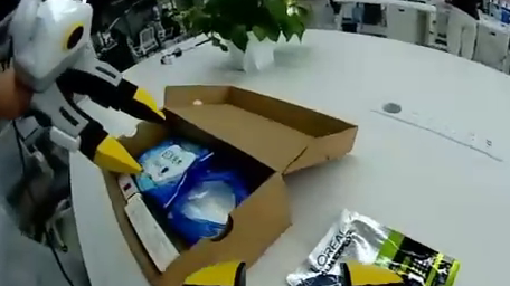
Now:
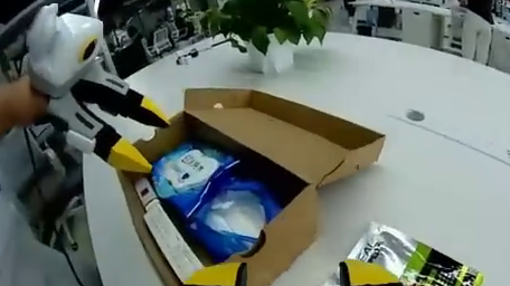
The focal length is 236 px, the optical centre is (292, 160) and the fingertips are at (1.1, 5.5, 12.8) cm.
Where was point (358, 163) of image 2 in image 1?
[328, 153]
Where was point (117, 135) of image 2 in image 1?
[104, 132]
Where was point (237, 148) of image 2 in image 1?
[213, 141]
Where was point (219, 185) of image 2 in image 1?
[195, 177]
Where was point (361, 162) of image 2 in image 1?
[332, 152]
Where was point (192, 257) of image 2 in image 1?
[168, 244]
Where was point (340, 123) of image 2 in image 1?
[313, 115]
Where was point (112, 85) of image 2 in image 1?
[103, 75]
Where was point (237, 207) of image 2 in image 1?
[211, 197]
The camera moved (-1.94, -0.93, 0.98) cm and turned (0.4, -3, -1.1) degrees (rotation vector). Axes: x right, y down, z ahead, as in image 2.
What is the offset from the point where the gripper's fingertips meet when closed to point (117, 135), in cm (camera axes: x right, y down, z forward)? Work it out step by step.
Match in image 1: (104, 132)
Lens distortion: too large to triangulate
Estimated depth ≈ 18.2 cm
Right of the camera ≈ -16.8 cm
Down from the camera ≈ -2.4 cm
Offset = (right, down, depth) - fingertips = (-16.8, -2.4, 18.2) - (1.1, 5.5, 12.8) = (-17.9, -7.9, 5.4) cm
Between the fingers? no
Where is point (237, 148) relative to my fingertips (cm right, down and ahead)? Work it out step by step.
Match in image 1: (213, 141)
Lens distortion: too large to triangulate
Estimated depth ≈ 28.6 cm
Right of the camera = (x - centre x) * depth / focal length = (237 - 292) * 28.6 / 236 = -6.7 cm
Down from the camera = (y - centre y) * depth / focal length = (148 - 160) * 28.6 / 236 = -1.5 cm
Offset = (right, down, depth) - fingertips = (-6.7, -1.5, 28.6) - (1.1, 5.5, 12.8) = (-7.8, -7.0, 15.8) cm
Between the fingers? no
